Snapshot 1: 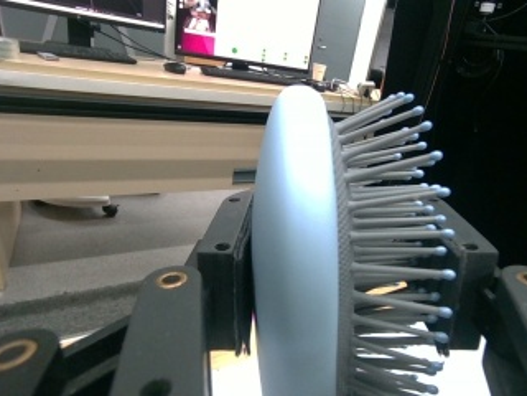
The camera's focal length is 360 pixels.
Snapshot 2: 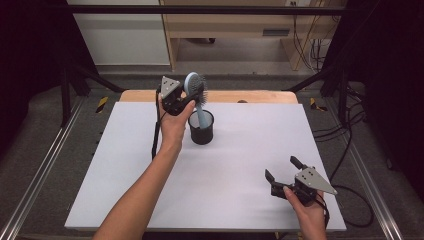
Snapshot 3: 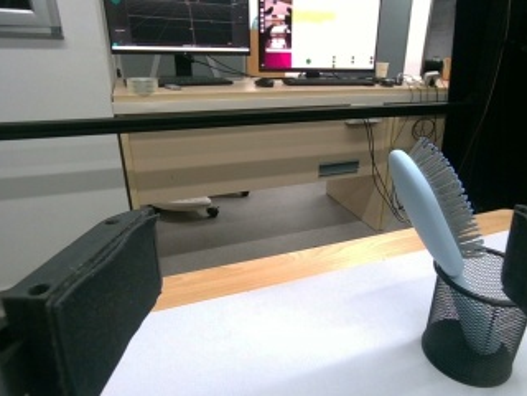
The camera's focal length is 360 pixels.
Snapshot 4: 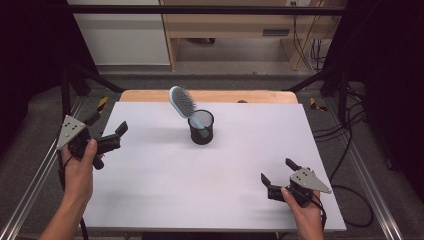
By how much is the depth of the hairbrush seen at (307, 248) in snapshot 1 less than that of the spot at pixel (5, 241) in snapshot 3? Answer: 1235mm.
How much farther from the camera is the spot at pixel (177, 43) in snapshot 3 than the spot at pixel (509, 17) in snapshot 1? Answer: 517mm.
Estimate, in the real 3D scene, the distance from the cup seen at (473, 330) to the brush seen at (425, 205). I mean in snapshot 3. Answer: 133mm.
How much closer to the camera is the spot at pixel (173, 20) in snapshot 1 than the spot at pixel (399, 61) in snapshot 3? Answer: 3424mm.
